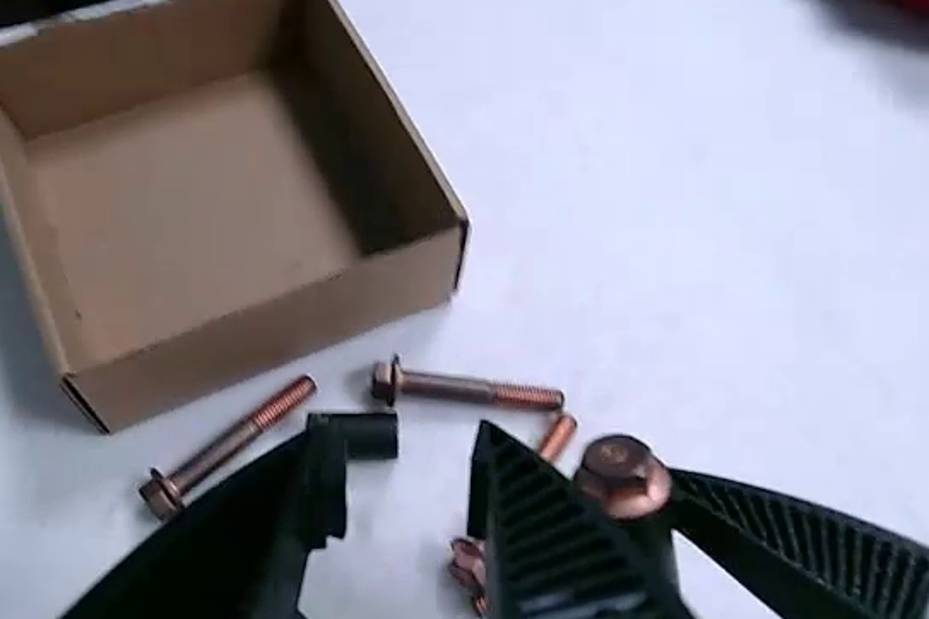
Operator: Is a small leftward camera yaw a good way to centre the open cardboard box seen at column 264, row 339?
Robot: yes
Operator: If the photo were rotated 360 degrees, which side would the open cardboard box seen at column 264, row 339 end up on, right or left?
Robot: left
